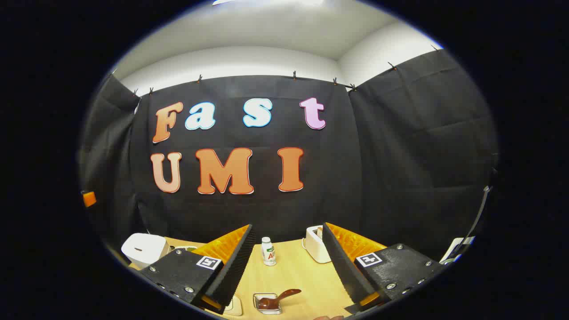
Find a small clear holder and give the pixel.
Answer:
(266,306)

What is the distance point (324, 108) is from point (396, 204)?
3.290ft

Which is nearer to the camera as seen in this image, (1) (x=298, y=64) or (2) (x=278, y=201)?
(2) (x=278, y=201)

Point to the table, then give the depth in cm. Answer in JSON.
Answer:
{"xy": [302, 271], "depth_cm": 43.7}

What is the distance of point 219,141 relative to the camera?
831mm

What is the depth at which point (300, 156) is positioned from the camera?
0.944 m

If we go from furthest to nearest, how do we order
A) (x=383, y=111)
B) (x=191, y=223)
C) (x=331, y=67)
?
(x=331, y=67), (x=383, y=111), (x=191, y=223)

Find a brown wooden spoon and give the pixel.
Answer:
[280,297]

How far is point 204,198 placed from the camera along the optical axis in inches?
30.68

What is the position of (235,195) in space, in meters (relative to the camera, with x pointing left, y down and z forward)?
(0.313, 0.224, 0.820)

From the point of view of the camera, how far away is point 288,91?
0.996 m

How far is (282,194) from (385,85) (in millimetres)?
1290

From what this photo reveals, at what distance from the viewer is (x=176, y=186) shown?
2.447 feet

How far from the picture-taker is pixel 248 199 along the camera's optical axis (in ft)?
2.736

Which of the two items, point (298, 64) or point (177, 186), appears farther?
point (298, 64)

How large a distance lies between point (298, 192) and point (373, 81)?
128.8cm

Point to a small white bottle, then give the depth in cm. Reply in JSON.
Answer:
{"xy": [267, 251], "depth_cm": 48.8}

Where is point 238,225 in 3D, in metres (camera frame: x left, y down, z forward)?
(0.304, 0.453, 0.802)

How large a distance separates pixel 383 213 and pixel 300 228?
62.8 centimetres

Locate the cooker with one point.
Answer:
(144, 249)

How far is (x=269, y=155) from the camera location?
35.19 inches

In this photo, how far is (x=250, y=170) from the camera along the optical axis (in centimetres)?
85.3
